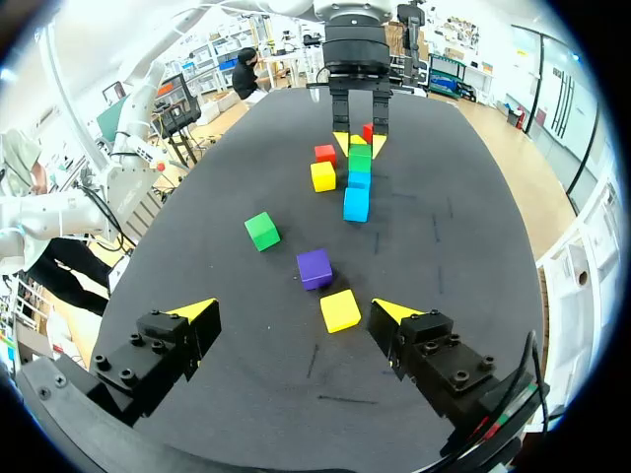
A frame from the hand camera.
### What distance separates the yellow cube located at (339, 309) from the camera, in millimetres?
172

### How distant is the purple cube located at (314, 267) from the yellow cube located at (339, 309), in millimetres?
49

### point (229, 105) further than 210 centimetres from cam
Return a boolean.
true

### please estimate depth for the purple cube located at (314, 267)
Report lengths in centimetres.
20.0

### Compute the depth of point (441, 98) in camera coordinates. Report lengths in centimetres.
249.2

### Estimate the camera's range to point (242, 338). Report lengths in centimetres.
19.2

